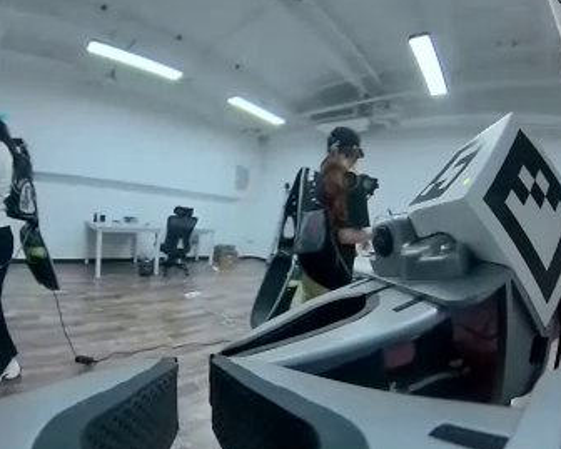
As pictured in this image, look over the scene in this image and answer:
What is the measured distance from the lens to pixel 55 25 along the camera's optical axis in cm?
181.8

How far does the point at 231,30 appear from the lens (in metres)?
2.802

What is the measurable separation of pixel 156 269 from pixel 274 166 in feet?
11.959

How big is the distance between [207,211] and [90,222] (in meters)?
2.476

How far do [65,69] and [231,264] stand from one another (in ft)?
15.382

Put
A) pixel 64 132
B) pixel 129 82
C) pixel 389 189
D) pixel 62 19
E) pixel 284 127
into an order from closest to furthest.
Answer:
1. pixel 62 19
2. pixel 64 132
3. pixel 129 82
4. pixel 389 189
5. pixel 284 127

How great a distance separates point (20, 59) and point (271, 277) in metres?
4.337

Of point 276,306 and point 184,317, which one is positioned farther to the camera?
point 184,317

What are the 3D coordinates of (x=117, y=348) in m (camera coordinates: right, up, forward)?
(-1.091, -0.901, 1.408)

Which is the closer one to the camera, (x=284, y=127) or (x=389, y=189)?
(x=389, y=189)

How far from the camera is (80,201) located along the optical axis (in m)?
3.122

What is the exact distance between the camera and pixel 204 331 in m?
2.029

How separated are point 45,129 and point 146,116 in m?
1.726

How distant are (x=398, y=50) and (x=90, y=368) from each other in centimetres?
481.1

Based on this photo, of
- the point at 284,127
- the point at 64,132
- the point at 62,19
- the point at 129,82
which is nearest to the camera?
the point at 62,19

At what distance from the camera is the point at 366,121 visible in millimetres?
4192

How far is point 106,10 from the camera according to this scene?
197.5cm

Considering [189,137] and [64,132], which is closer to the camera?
[64,132]

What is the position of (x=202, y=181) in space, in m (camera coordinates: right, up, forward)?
(-1.534, 0.901, 4.931)

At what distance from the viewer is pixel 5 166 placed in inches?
25.88

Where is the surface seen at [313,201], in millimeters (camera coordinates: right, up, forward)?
(156, 110, 1249)

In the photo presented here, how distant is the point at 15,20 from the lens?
4.741 feet

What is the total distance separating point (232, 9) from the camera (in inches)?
96.13
